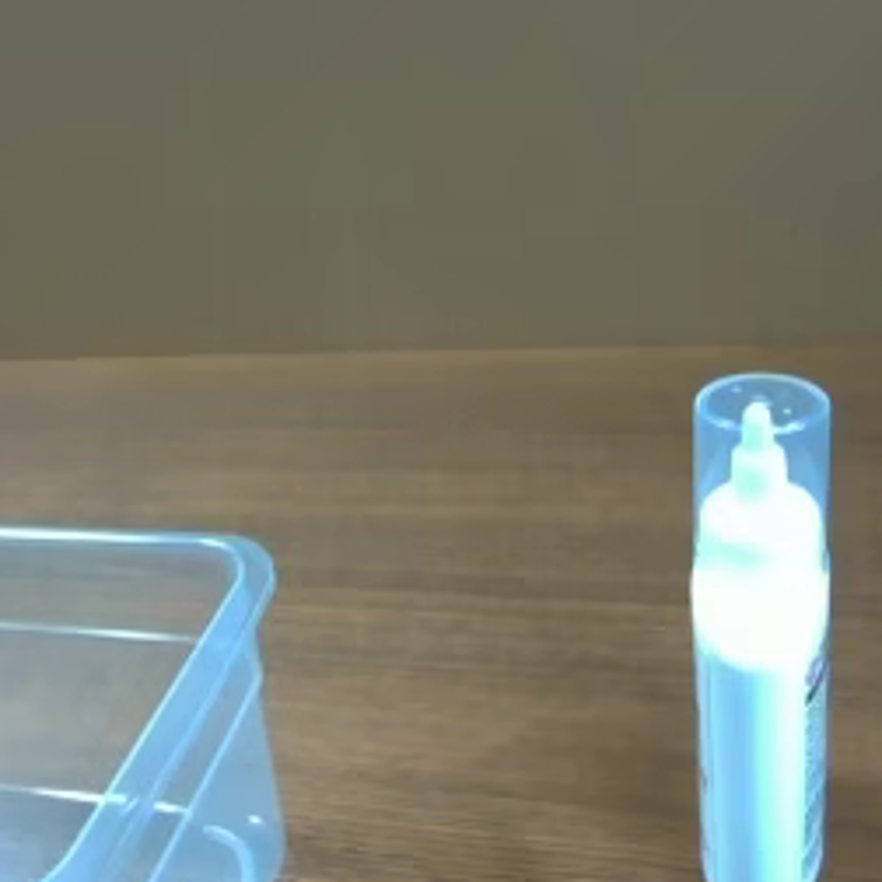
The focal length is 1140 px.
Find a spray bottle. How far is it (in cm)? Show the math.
Pixel: (757, 411)
Endpoints: (697, 648), (826, 650)
Size in the image = sqrt((826 - 697)**2 + (650 - 648)**2) = 129 px
True size ~ 2.9 cm
Depth = focal length * true size / size in the image = 1140 * 2.9 / 129 = 25.6 cm
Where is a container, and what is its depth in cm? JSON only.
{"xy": [12, 673], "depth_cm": 34.4}
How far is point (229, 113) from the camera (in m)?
0.628
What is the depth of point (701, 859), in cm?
31.6
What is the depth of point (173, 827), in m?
0.244
